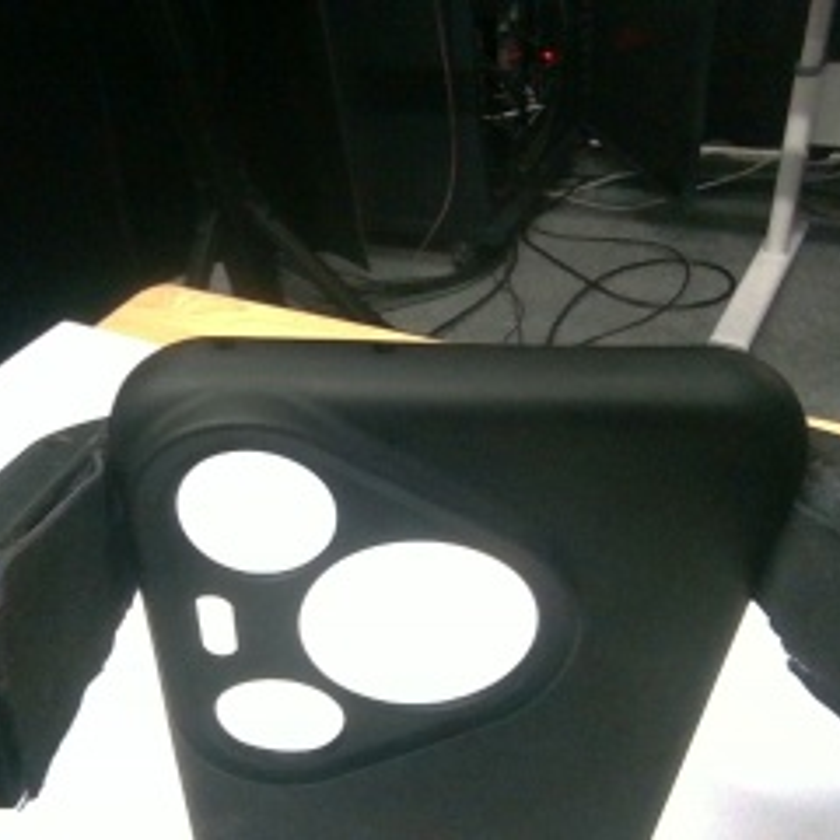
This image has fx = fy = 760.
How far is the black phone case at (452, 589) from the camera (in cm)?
8.9
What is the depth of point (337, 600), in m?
0.09
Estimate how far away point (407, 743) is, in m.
0.10
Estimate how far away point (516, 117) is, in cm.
168.2
